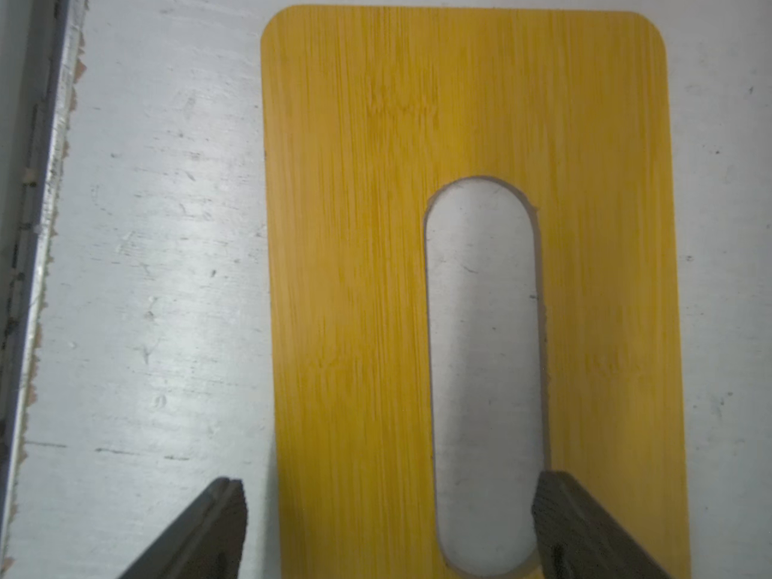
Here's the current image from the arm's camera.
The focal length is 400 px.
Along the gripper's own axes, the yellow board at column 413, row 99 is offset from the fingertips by 15 mm right, 74 mm up and 65 mm forward.
